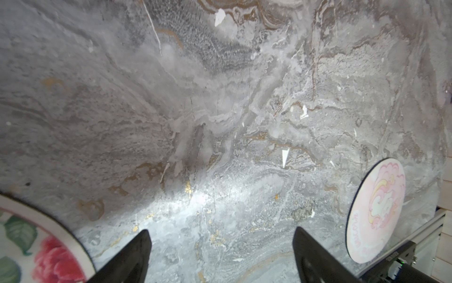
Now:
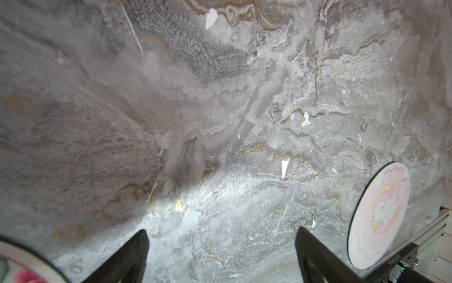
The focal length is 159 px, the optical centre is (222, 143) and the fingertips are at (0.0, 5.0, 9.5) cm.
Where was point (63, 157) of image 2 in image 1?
[89, 135]
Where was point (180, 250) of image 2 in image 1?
[188, 230]
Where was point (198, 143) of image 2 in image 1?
[206, 129]
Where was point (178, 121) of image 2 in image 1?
[189, 108]
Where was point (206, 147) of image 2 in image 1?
[214, 133]
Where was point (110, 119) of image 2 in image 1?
[130, 103]
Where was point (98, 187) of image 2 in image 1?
[117, 165]
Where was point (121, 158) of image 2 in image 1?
[138, 139]
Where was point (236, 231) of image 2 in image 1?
[240, 215]
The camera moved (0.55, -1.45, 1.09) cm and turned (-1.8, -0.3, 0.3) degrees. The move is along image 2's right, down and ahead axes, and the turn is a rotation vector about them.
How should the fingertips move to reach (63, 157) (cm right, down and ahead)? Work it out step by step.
Same point in image 1: (89, 135)
Lens distortion: small
With the camera's turn undone = (89, 135) rotated by (1.8, 0.3, -0.3) degrees = (90, 131)
Parallax in x = 90 - 63 = 27 px
Pixels from centre = 90 - 222 = -132 px
Depth = (focal length * move right - pixels from centre * move ahead) / parallax = (159 * 0.55 - (-132) * 1.09) / 27 = (87.45 - (-143.88)) / 27 = 231.33 / 27 = 8.6 cm
Right of the camera = (x - centre x) * depth / focal length = (63 - 222) * 8.6 / 159 = -8.6 cm
Down from the camera = (y - centre y) * depth / focal length = (157 - 143) * 8.6 / 159 = 0.8 cm
Offset = (right, down, depth) - fingertips = (-8.6, 0.8, 8.6) - (0.0, 5.0, 9.5) = (-8.6, -4.2, -0.9) cm
Between the fingers? no
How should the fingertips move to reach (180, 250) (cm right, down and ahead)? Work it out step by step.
Same point in image 1: (188, 230)
Lens distortion: small
With the camera's turn undone = (188, 230) rotated by (1.8, 0.3, -0.3) degrees = (190, 224)
Parallax in y = 224 - 250 = -26 px
Pixels from centre = 224 - 143 = 81 px
Depth = (focal length * move down - pixels from centre * move ahead) / parallax = (159 * (-1.45) - 81 * 1.09) / (-26) = (-230.55 - 88.29) / (-26) = -318.84 / (-26) = 12.3 cm
Right of the camera: about -3.2 cm
Down from the camera: about 7.8 cm
Offset = (right, down, depth) - fingertips = (-3.2, 7.8, 12.3) - (0.0, 5.0, 9.5) = (-3.2, 2.8, 2.8) cm
Between the fingers? no
